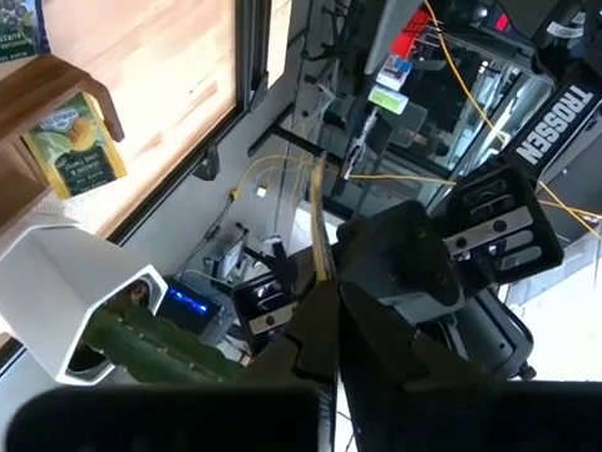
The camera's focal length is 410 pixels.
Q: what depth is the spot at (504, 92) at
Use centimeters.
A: Maybe 382.3 centimeters.
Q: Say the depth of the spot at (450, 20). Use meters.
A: 3.535 meters from the camera.
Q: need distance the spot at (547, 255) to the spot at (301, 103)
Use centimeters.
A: It's about 399.2 centimeters.
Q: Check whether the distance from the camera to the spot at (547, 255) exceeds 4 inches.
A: Yes
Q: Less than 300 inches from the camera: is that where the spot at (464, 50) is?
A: Yes
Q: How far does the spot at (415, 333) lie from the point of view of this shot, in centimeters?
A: Its depth is about 7.3 centimeters.
